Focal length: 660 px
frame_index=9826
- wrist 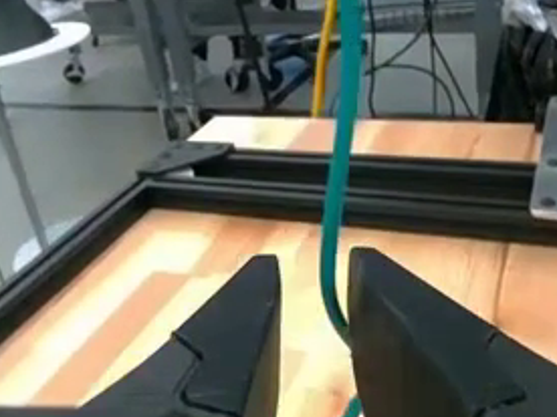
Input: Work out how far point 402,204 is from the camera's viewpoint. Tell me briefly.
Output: Roughly 436 mm from the viewpoint.
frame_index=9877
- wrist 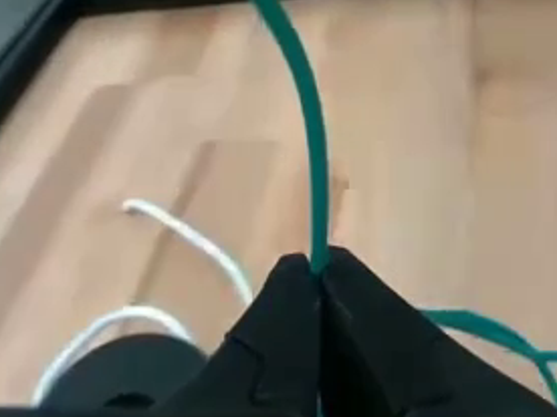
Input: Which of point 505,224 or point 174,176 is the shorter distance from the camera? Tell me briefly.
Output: Point 505,224.
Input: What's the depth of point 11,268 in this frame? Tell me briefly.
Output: Around 304 mm.
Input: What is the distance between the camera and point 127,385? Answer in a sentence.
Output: The depth is 209 mm.
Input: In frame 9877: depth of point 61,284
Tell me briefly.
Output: Roughly 290 mm.
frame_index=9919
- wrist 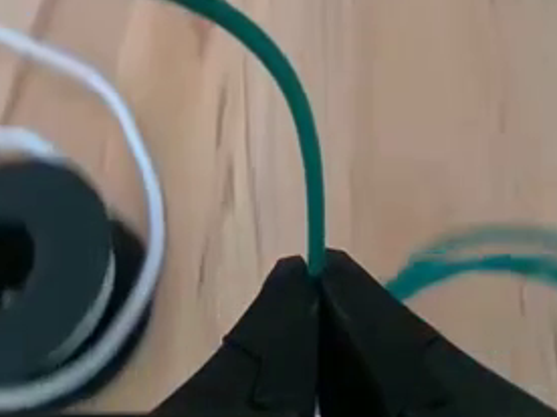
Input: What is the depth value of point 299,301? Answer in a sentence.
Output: Point 299,301 sits about 84 mm away.
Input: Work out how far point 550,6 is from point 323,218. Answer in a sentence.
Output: It's about 108 mm.
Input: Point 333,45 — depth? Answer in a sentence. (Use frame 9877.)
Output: The depth is 353 mm.
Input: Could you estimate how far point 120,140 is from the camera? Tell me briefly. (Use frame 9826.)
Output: Close to 2656 mm.
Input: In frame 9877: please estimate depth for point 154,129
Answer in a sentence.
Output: Point 154,129 sits about 344 mm away.
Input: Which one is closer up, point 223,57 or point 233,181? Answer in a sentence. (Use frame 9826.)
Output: Point 233,181 is closer.
